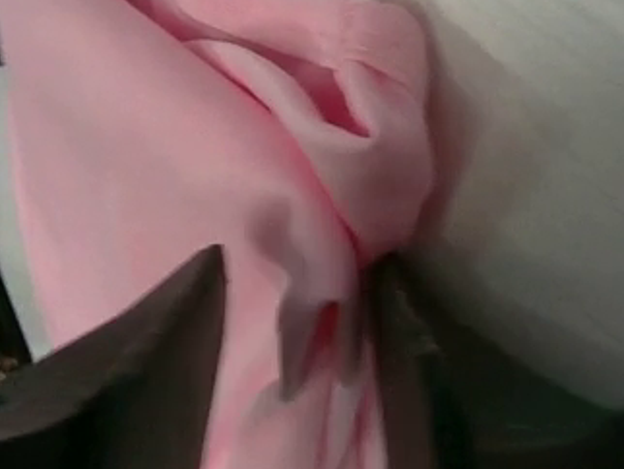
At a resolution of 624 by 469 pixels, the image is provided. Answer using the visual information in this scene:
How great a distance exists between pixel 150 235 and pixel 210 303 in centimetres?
7.7

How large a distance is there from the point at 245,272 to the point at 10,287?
1.547 ft

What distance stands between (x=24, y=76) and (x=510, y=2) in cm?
19.6

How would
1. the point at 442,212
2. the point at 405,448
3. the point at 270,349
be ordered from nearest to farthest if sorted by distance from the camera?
the point at 405,448 → the point at 442,212 → the point at 270,349

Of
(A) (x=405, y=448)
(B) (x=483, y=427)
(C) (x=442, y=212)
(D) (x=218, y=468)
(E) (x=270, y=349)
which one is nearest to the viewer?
(B) (x=483, y=427)

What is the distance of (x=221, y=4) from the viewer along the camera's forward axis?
6.73 inches

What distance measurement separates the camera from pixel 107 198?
0.23m

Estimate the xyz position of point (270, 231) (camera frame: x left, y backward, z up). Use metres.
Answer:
(0.008, -0.150, 0.001)

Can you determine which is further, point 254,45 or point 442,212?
point 254,45

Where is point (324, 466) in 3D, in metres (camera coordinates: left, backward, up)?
(-0.003, -0.159, -0.047)

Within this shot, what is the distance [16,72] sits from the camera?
262 millimetres

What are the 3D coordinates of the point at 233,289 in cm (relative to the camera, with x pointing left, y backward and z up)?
(1.7, -16.6, -1.2)

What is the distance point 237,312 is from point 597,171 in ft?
0.29

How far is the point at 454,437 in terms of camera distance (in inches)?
2.70

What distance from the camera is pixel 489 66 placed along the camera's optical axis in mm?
114

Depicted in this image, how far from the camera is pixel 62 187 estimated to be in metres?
0.26

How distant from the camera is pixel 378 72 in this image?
12.4cm

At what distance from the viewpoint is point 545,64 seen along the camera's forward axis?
105mm

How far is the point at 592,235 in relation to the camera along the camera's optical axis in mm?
106

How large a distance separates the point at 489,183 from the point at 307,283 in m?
0.04

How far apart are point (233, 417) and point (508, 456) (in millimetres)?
128

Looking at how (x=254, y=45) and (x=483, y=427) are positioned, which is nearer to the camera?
(x=483, y=427)
